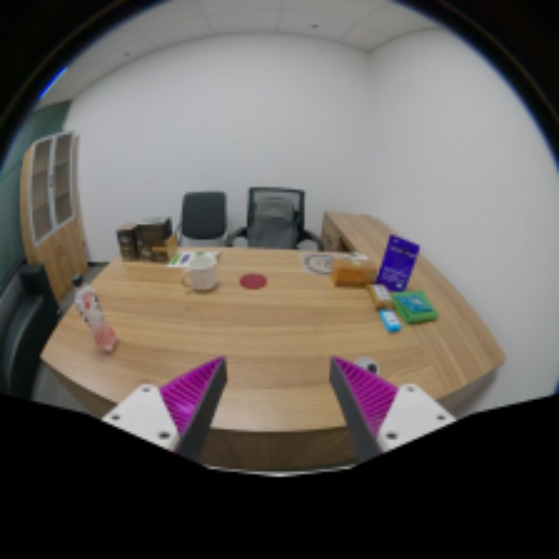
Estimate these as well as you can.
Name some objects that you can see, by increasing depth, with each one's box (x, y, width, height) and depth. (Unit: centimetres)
1. small blue box: [379, 309, 23, 23]; 57.5 cm
2. white mug: [182, 255, 35, 37]; 60.5 cm
3. green packet: [392, 289, 47, 35]; 65.0 cm
4. purple box: [377, 235, 42, 57]; 68.2 cm
5. orange box: [332, 260, 45, 27]; 70.5 cm
6. dark brown box: [117, 222, 23, 40]; 71.6 cm
7. dark brown box: [137, 217, 35, 45]; 71.6 cm
8. red round coaster: [240, 275, 27, 14]; 72.6 cm
9. black office chair: [225, 187, 99, 65]; 146.5 cm
10. black office chair: [175, 192, 52, 53]; 161.8 cm

